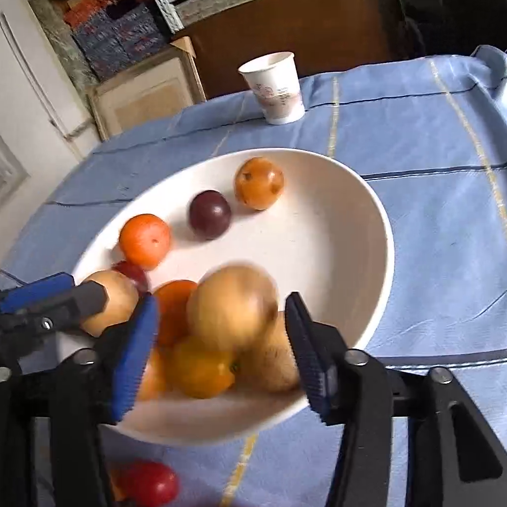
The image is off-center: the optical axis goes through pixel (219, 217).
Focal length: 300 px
1. Can you work out the 3D position of the paper cup relative to the camera? Please use x right, y down, z forward and give the numbers in inches.
(2.3, -6.9, 13.0)
